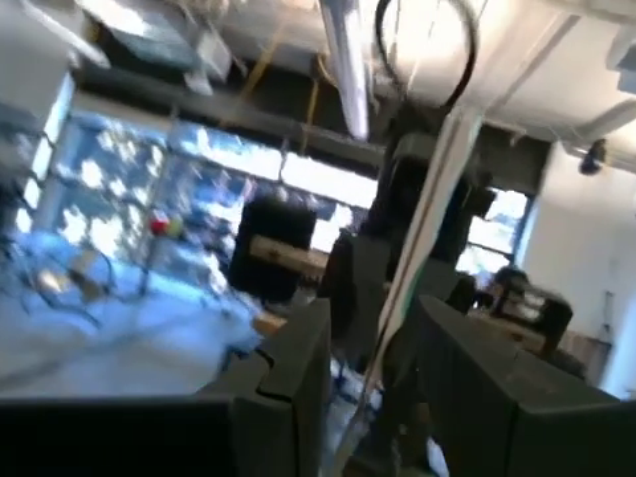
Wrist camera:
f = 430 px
Find which of point (139, 216) and point (158, 375) lies farther from the camera. Point (139, 216)
Compute the depth of point (84, 127) in camera coordinates. 4.97 metres
Which one is deeper in the image, point (88, 326) or point (306, 110)? Point (306, 110)
How far away from the viewer does point (171, 403) sit? 0.04 metres
What depth would a depth sensor at the camera report for point (80, 349)? 2.97 metres
Can you estimate how far point (80, 349) is from point (88, 326)? 0.45 metres
